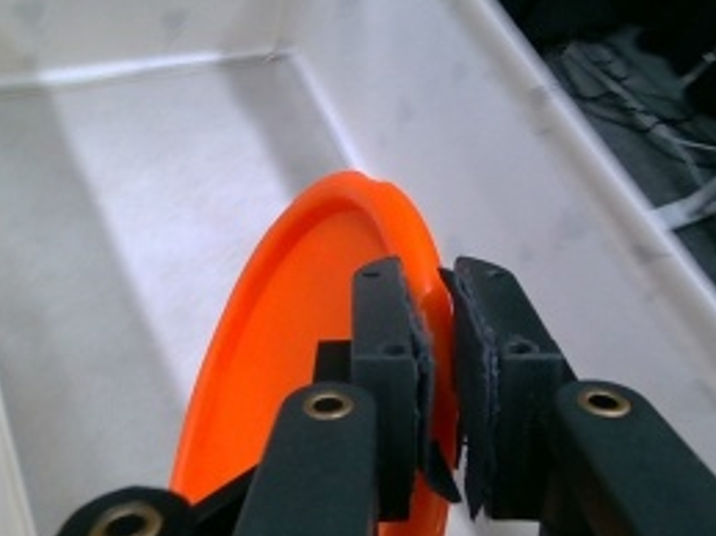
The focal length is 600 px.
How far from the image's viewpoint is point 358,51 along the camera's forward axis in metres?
0.42

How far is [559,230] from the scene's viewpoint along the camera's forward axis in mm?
317

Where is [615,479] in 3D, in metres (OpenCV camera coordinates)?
(0.025, 0.020, 0.057)

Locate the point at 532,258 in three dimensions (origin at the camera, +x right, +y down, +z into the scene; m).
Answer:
(0.099, -0.006, 0.339)

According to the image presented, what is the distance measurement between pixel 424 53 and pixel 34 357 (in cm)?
28.4

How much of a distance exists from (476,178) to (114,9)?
26.0 centimetres

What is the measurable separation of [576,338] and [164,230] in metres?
0.26

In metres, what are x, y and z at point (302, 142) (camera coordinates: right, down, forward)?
(-0.042, -0.095, 0.458)

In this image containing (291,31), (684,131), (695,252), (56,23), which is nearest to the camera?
(56,23)

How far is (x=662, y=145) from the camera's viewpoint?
1.72 meters

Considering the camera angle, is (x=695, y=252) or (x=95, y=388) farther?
(x=695, y=252)

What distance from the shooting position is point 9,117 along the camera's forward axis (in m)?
0.40

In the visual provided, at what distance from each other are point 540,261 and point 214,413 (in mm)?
197

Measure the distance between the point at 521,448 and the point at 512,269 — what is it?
287 millimetres

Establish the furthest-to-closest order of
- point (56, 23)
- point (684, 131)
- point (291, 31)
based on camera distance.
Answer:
point (684, 131) > point (291, 31) > point (56, 23)

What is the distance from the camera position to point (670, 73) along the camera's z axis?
189.5cm

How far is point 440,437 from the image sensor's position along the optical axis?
93 mm

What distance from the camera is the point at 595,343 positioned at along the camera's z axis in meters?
0.32

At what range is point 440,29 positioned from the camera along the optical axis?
34.5 cm

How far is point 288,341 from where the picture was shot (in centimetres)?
21.4

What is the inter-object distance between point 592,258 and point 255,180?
9.33 inches

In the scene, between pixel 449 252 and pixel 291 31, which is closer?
pixel 449 252

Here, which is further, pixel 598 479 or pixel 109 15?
pixel 109 15
